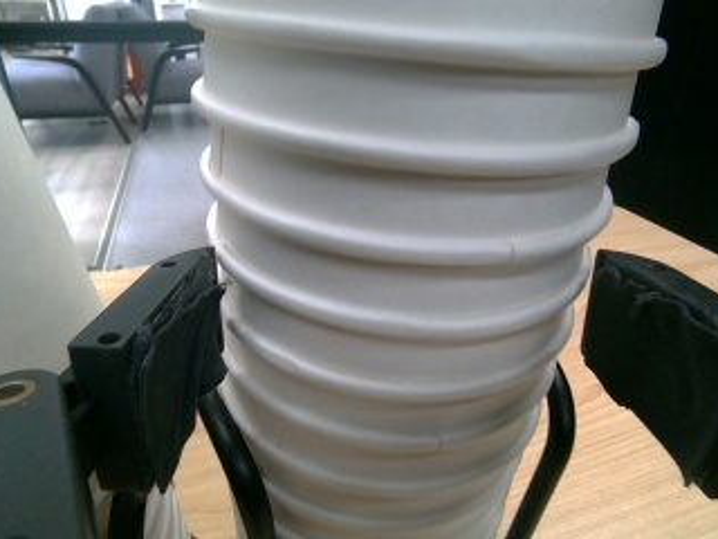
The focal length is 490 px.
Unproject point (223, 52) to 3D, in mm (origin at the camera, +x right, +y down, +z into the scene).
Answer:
(-18, -29, 64)

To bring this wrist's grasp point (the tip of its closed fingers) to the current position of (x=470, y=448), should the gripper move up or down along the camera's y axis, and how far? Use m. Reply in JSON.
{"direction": "down", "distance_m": 0.026}

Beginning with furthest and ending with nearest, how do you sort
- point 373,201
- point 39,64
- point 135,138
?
point 135,138, point 39,64, point 373,201

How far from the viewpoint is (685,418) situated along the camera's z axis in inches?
2.94

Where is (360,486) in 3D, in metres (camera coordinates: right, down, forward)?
(0.000, 0.044, 0.099)

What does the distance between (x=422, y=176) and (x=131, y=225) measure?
217.0 centimetres

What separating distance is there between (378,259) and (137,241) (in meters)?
2.022

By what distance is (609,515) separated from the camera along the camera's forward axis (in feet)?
0.771

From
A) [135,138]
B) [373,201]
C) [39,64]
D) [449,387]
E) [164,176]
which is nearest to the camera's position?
[373,201]

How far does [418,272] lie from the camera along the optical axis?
2.74 inches

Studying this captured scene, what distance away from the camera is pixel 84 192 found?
2.301 m

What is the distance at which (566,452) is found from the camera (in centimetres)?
12.7

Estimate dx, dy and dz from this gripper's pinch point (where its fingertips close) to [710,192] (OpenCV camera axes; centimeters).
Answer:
(84.2, -19.5, 106.5)

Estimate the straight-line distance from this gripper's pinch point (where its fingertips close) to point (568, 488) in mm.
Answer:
196

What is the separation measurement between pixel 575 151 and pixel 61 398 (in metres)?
0.069

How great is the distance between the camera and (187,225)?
202.1cm

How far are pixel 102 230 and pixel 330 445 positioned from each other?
2.148 m

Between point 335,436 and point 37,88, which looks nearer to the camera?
point 335,436

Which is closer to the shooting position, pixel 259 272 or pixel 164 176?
pixel 259 272

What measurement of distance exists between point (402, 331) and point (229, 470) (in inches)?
1.70

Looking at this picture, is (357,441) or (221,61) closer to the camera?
(221,61)

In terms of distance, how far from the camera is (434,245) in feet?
0.201

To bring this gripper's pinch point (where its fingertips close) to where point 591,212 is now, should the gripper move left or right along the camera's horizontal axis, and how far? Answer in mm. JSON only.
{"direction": "right", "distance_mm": 26}

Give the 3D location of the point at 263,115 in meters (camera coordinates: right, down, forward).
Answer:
(-0.012, -0.020, 0.062)

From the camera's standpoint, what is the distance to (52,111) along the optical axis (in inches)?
108.19

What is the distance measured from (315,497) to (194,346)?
4.1 centimetres

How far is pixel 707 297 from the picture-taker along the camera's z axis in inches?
3.05
